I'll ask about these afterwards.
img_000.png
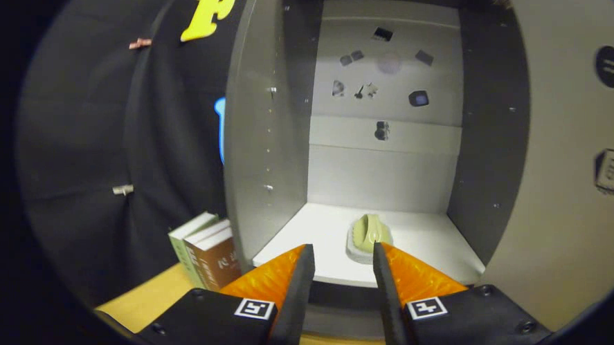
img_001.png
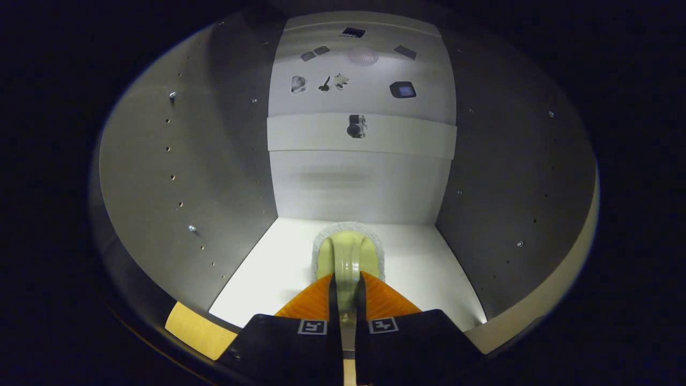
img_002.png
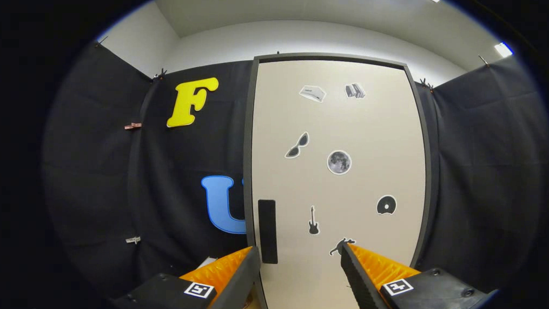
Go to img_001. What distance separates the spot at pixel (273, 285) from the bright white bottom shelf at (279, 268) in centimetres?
3.4 centimeters.

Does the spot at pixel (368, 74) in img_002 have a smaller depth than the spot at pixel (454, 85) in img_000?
Yep.

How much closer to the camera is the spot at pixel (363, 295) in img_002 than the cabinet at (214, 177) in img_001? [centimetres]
10.7 centimeters.

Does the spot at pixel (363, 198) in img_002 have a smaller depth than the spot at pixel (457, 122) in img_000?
Yep.

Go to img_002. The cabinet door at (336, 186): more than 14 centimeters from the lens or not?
Yep.

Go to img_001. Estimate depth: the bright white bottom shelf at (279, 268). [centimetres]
22.1 centimeters.

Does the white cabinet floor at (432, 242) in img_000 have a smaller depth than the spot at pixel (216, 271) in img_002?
Nope.

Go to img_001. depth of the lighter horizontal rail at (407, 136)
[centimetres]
26.1 centimeters.

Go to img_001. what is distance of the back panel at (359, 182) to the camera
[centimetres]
30.5 centimeters.

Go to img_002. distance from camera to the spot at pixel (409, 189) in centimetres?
25.1 centimeters.

